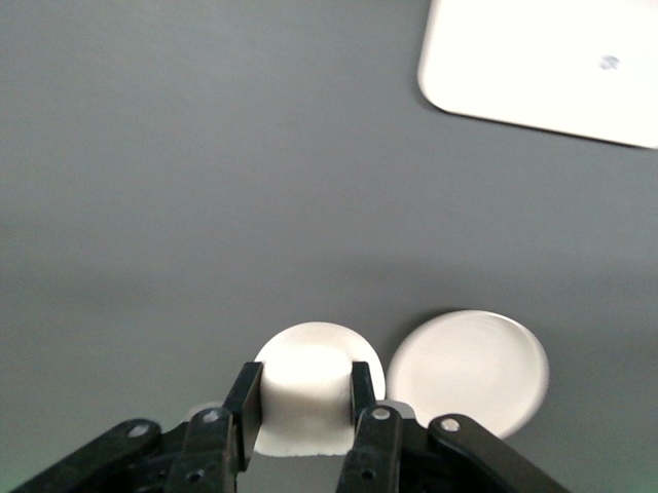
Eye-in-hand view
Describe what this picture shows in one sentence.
A black two-fingered gripper is around a white rounded object, with a white round disc-like object beside it and a white flat object with rounded corners at the top right, all over a plain grey surface.

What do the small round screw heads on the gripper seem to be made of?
They seem to be made of metal.

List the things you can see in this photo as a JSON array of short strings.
["black gripper", "white rounded object between the gripper fingers", "white round disc-like object", "white flat object with rounded corners", "grey surface"]

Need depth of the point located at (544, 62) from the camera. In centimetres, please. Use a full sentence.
The point located at (544, 62) appears at a camera distance of 42.5 cm.

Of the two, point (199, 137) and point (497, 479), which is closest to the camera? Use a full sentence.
Point (199, 137) and point (497, 479) differ in depth, and the closer of them is point (497, 479).

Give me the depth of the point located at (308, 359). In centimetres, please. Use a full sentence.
In camera coordinates, the point located at (308, 359) has a depth of 15.3 cm.

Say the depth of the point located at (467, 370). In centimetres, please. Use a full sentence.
The camera sees the point located at (467, 370) at a depth of 52.3 cm.

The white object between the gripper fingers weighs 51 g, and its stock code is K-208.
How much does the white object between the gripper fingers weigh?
51 g

